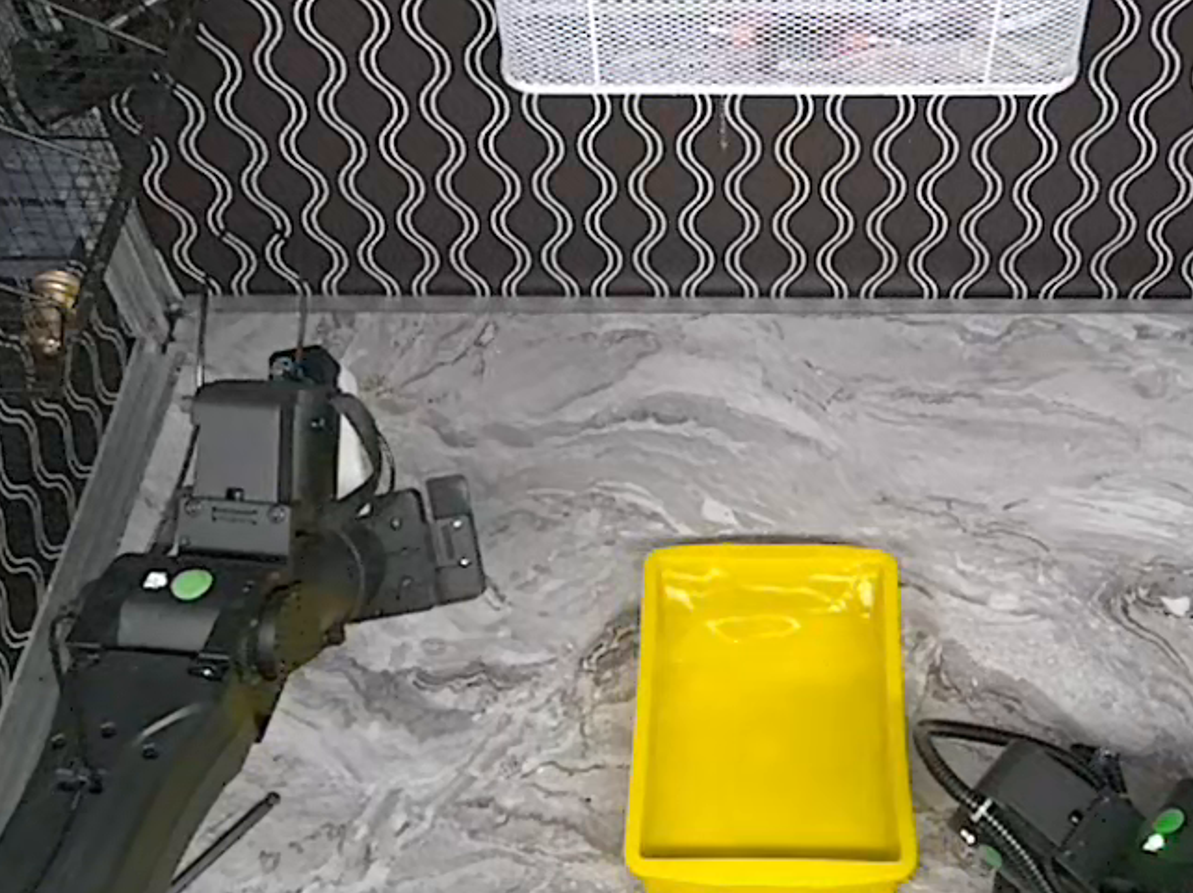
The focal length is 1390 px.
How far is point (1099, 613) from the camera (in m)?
1.035
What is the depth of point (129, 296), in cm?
122.5
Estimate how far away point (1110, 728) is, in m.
0.978
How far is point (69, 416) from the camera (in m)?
1.136
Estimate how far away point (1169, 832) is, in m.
0.640
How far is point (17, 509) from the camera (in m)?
1.055
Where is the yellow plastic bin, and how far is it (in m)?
(772, 747), 0.971 m
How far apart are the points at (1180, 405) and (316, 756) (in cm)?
74.2
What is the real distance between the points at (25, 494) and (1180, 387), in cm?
93.3
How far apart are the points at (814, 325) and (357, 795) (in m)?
0.551
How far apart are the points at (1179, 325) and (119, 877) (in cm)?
98.8
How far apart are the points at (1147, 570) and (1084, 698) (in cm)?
12.8
